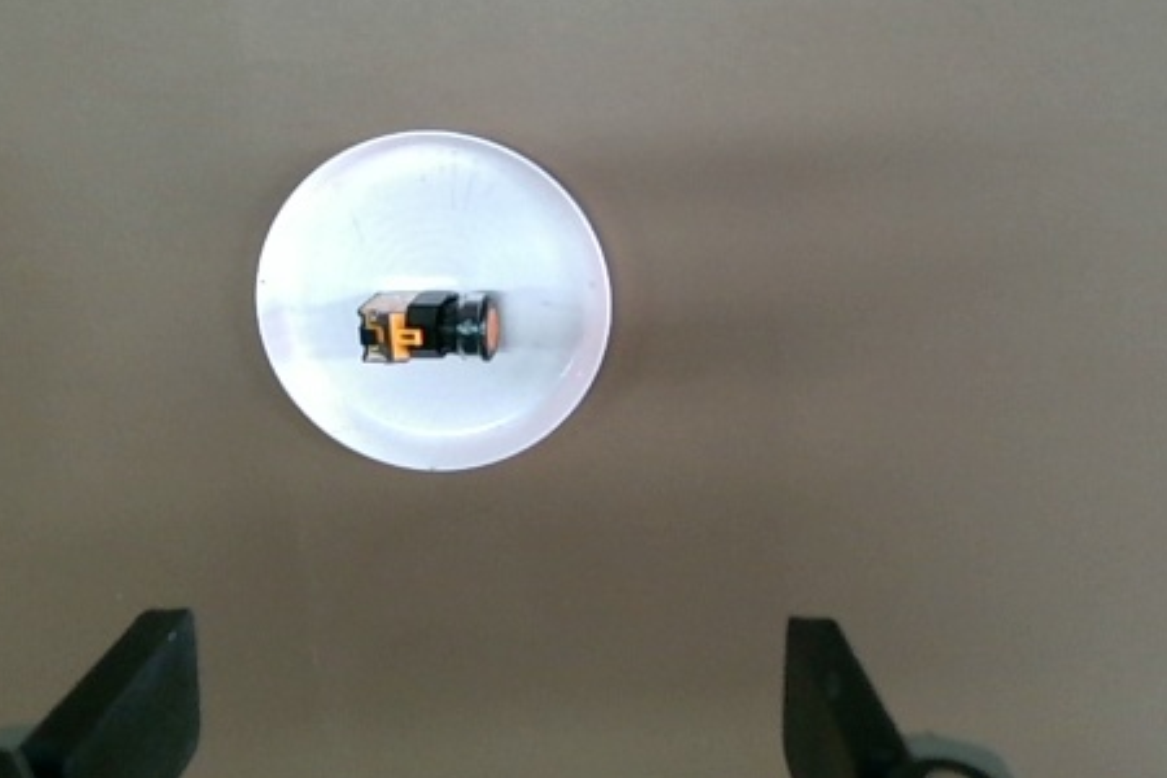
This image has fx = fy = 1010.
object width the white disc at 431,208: 185 mm
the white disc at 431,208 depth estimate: 528 mm
